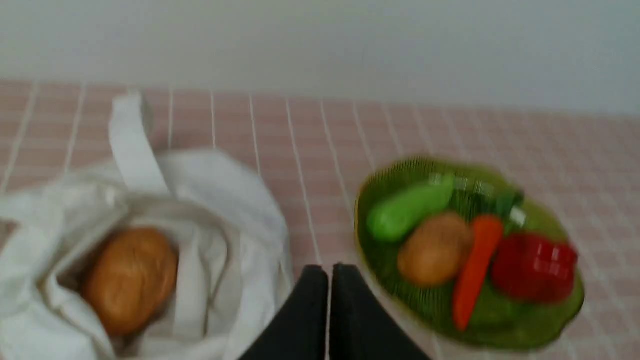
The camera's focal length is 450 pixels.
Kindly provide the distance between the surface at (202, 318) and the bag @ (235, 200). Tell me briefly. Answer: Around 0.102 meters, point to point.
What's the range from the camera to the plate @ (525, 330)? Answer in a sentence. Answer: That's 0.433 meters.
Estimate the distance from the camera to the surface at (145, 284). Tell me briefly. Answer: 0.335 meters from the camera.
Please tell me the depth of the bag @ (235, 200) as seen from the camera. Answer in a sentence. Answer: It's about 0.335 meters away.
Which is closer: the surface at (136, 303), the surface at (470, 26)? Answer in a sentence. Answer: I'd say the surface at (136, 303).
How far do you reckon the surface at (470, 26) is from the plate @ (525, 330)? Answer in a sentence. Answer: My estimate is 0.351 meters.
Can you tell how far the surface at (124, 17) is from the camera? Tell me briefly. Answer: 0.462 meters from the camera.
Can you estimate how far the surface at (145, 284) is from the surface at (232, 124)? Tell me briefly. Answer: ~0.256 meters
